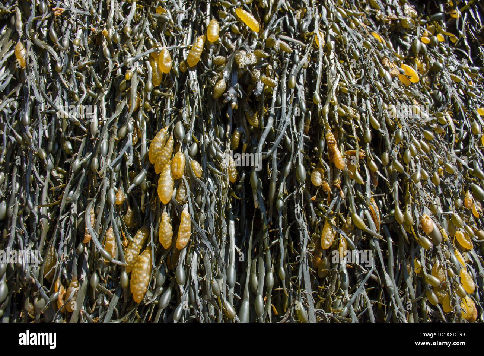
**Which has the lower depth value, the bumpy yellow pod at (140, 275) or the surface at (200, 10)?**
the bumpy yellow pod at (140, 275)

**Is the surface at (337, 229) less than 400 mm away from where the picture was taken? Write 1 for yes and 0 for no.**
1

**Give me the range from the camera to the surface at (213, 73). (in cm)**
29.6 cm

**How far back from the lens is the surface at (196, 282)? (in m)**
0.260 m

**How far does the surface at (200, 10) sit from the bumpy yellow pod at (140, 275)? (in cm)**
22.7 cm

